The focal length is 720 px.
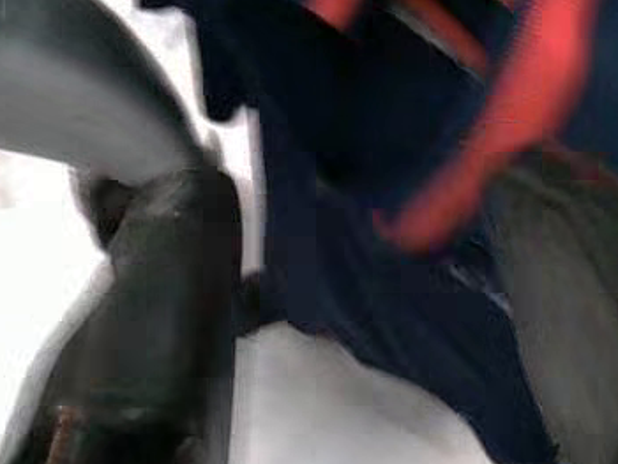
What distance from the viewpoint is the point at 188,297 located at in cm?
6.8

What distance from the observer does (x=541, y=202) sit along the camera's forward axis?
0.08m

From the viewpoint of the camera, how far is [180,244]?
2.96 inches

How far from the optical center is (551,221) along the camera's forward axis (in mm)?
77

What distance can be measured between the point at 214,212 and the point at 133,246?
0.01m

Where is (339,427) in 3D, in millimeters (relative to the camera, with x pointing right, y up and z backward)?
(36, -217, -785)

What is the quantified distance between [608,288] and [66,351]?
5.0 centimetres

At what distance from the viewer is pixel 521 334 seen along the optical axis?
8.9 cm

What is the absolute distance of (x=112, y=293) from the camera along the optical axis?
6.9 centimetres

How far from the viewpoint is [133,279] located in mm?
70

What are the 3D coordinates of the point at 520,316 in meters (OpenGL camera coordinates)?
(0.026, -0.011, -0.088)

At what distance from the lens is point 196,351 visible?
2.54 inches

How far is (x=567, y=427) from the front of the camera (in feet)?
0.25

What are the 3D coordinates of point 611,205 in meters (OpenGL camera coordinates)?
(0.032, 0.003, -0.074)
